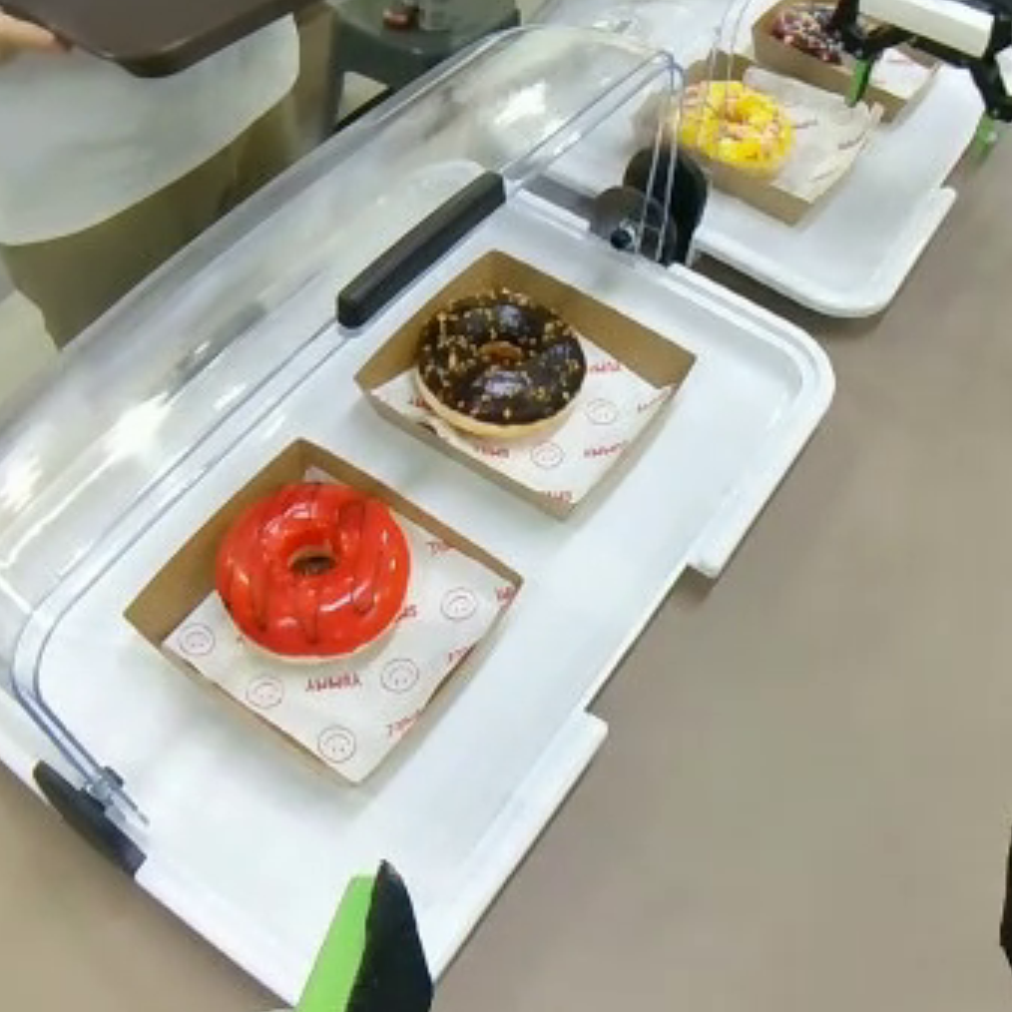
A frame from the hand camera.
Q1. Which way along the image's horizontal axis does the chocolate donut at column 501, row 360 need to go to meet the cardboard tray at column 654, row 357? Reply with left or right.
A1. right

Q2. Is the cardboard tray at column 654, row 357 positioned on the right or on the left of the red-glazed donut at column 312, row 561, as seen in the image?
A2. right

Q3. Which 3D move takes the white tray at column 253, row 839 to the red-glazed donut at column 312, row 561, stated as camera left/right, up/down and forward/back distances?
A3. right by 1.8 centimetres, then up by 12.3 centimetres, then forward by 4.7 centimetres

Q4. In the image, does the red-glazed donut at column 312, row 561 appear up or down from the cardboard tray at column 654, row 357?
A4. down

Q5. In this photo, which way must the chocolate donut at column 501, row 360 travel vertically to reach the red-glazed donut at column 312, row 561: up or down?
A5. down

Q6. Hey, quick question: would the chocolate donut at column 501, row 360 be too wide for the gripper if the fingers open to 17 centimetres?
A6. no

